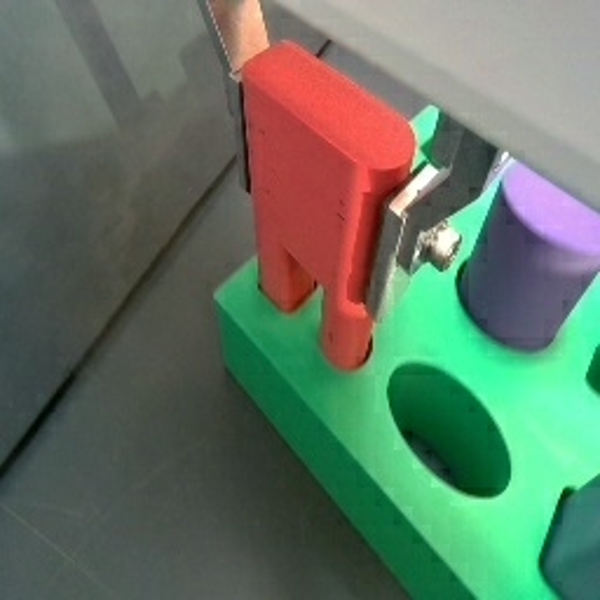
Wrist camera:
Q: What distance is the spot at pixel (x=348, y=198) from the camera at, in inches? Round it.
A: 5
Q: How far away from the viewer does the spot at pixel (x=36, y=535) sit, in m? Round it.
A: 0.18
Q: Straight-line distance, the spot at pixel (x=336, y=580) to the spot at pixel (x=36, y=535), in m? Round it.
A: 0.15
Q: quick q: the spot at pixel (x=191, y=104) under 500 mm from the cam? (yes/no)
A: yes
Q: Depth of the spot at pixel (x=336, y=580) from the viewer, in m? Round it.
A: 0.17
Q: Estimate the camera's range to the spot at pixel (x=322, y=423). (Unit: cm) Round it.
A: 16
